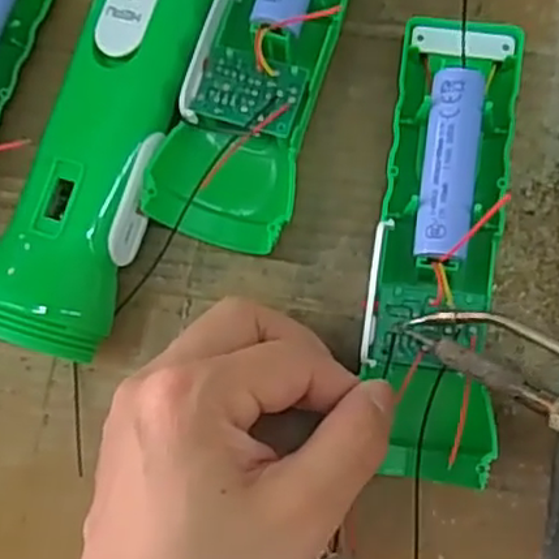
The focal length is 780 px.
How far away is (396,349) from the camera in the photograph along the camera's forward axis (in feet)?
0.840

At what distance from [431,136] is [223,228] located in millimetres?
79

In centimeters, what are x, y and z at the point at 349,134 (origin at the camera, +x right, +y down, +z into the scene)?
(2.7, -5.4, 29.3)

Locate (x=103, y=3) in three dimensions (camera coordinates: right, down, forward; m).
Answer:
(-0.060, -0.095, 0.279)

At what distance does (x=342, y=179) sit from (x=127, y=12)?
0.308ft

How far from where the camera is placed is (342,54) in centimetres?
29.4

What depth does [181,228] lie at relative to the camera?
0.278 m

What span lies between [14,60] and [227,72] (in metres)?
0.084

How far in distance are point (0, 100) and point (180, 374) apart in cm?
14.8

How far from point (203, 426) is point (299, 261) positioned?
0.100 metres

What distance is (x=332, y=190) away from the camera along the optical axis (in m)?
0.292

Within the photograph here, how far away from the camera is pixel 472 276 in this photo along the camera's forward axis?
0.258m

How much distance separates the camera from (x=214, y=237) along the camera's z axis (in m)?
0.278

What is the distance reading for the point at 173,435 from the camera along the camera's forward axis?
8.02 inches

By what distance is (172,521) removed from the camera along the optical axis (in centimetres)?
19.6

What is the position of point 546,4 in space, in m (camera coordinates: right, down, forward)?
(0.098, -0.100, 0.285)

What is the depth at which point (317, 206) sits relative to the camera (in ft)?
0.956
